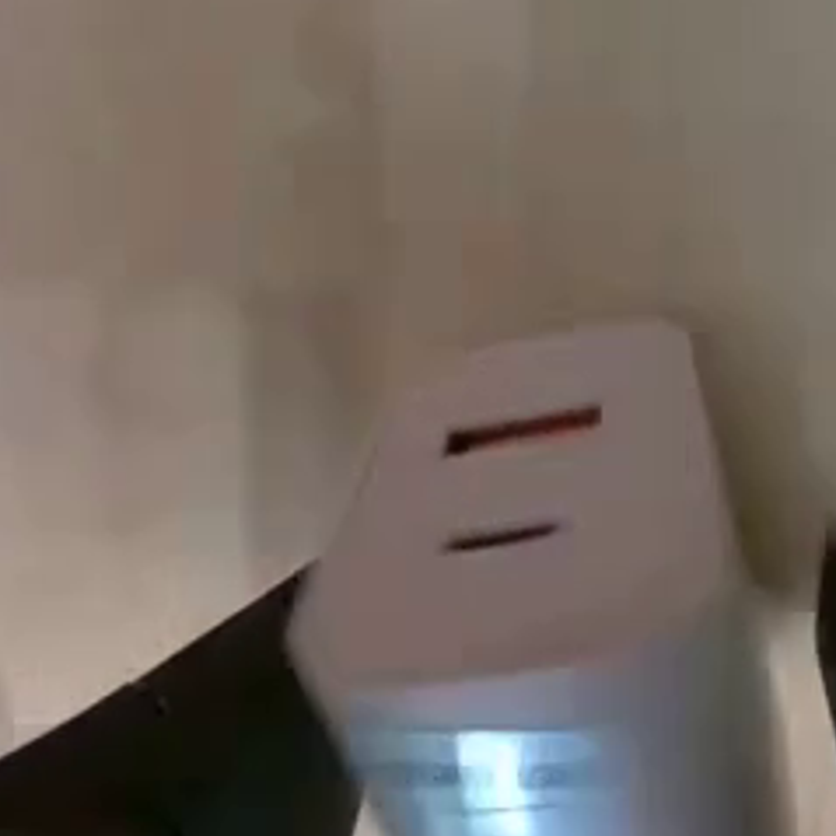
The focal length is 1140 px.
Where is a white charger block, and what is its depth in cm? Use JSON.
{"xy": [526, 662], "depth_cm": 6.7}
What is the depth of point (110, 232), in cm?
9.3
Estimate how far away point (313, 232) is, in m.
0.09
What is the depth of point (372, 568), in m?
0.08
